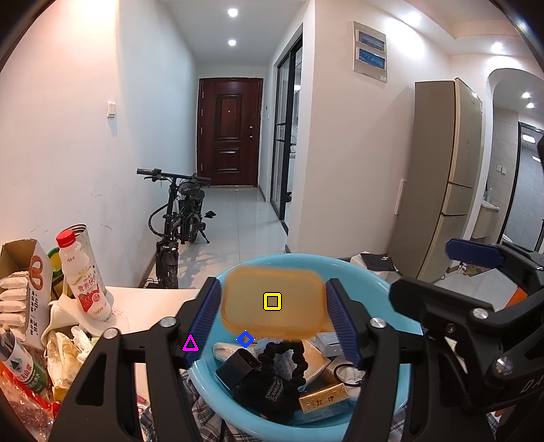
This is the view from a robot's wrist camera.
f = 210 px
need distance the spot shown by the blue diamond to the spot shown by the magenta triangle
0.27 m.

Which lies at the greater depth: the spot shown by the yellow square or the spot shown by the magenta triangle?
The spot shown by the yellow square.

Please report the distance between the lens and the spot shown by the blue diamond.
0.30 m.

